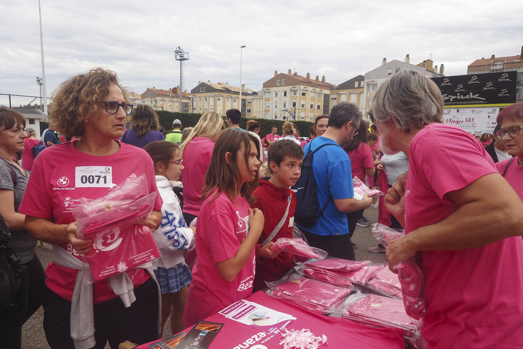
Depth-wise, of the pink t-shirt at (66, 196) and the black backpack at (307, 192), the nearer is the pink t-shirt.
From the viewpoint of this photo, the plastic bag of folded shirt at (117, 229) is 1.102 m away.
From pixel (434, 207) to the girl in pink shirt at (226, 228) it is 0.619 m.
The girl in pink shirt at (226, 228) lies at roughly 1.176 m from the camera.
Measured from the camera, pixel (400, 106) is 1.009 m away.
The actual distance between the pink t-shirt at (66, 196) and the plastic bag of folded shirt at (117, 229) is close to 0.212 m.
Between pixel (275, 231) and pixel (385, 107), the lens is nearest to pixel (385, 107).
